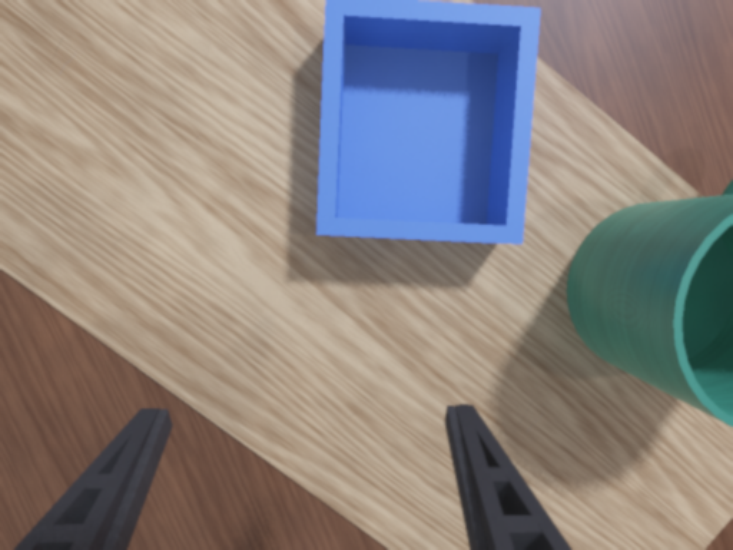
Question: So how far away from us is the tray at (425, 119) in this picture in inches? Number only.
Answer: 9.7

Question: What distance is the mug at (647, 295) from the camera at in inches? Number only.
Answer: 7.4

Question: How far back from the lens is the surface at (234, 62) in inches? Number only.
Answer: 9.6

Question: What's the camera depth reading for the surface at (211, 388) in inches? Number only.
Answer: 10.2

Question: Quick one: depth of the surface at (135, 50) in inches? Number only.
Answer: 9.5

Question: How far off is the mug at (647, 295) from the tray at (425, 119) in inches? Number only.
Answer: 5.2

Question: Say how far the surface at (234, 62) is from the surface at (211, 388). Answer in inches. Number only.
Answer: 6.7

